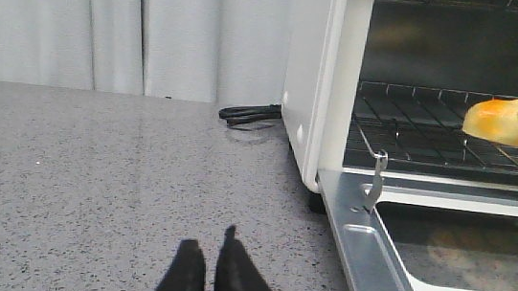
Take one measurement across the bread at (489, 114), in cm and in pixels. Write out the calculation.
Real size ~ 2.9 cm
Edges: (489, 100), (489, 141)
Apparent size = 141 - 100 = 41 px
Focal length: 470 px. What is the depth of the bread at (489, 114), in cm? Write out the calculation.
Depth = focal length * real size / apparent size = 470 * 2.9 / 41 = 33.2 cm
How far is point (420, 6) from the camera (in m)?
0.463
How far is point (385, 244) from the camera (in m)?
0.260
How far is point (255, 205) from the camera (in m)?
0.375
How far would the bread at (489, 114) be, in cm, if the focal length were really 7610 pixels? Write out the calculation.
Depth = focal length * real size / apparent size = 7610 * 2.9 / 41 = 538.3 cm
